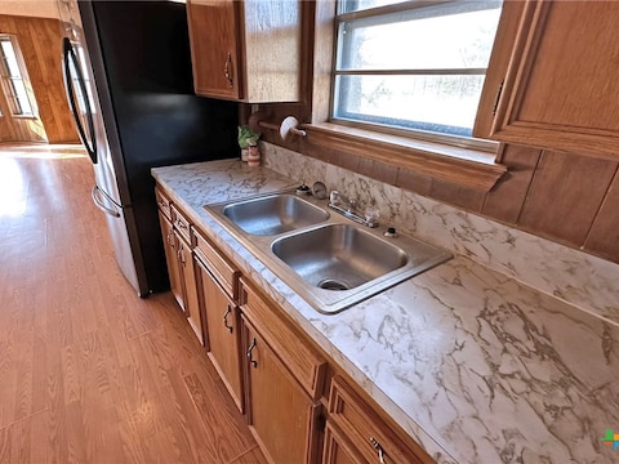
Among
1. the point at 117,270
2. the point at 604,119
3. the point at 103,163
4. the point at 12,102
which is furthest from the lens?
the point at 12,102

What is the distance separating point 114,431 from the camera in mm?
1352

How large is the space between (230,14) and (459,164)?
3.38 ft

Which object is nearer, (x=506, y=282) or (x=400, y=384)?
(x=400, y=384)

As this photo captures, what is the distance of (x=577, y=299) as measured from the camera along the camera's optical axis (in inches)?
32.8

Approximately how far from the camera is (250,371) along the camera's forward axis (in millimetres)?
1152

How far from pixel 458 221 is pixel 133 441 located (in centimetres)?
152

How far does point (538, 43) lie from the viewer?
52 centimetres

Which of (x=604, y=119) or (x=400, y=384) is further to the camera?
(x=400, y=384)

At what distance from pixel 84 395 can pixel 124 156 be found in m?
1.21

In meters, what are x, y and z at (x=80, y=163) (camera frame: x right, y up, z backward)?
(-3.84, 1.15, -5.26)

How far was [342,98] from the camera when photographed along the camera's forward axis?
1553mm

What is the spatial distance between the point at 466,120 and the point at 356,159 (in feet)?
1.33

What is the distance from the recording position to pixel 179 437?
1350mm

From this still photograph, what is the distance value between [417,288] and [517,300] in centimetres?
24

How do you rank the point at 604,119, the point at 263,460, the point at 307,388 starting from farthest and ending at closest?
the point at 263,460, the point at 307,388, the point at 604,119

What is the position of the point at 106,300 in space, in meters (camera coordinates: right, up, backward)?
(-1.36, -0.46, -2.11)

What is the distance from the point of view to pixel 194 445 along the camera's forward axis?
4.36ft

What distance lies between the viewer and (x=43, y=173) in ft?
15.2

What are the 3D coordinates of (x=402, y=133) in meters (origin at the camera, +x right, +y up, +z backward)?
(0.35, 0.37, -1.27)

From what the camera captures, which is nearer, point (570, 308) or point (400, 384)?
point (400, 384)

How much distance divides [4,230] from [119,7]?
274 cm

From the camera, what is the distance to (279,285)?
850 mm
